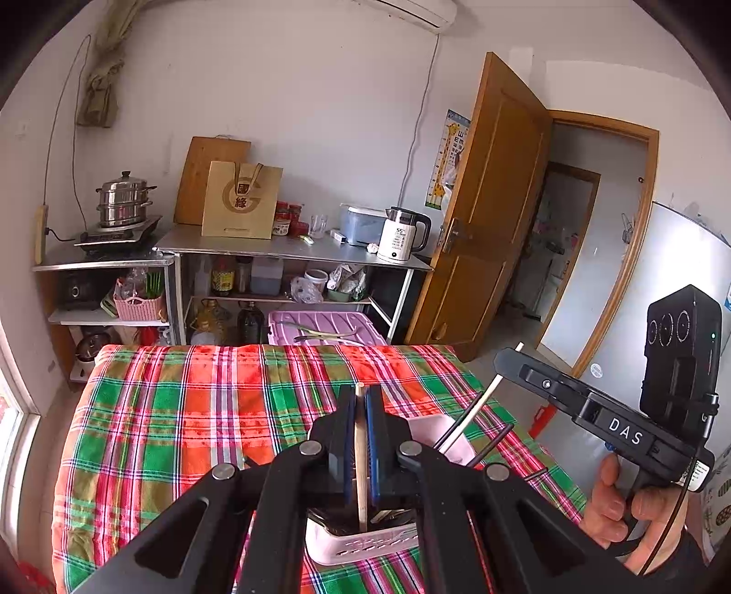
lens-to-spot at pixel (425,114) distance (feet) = 4.3
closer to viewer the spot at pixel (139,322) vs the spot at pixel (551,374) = spot at pixel (551,374)
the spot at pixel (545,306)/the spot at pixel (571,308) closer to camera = spot at pixel (571,308)
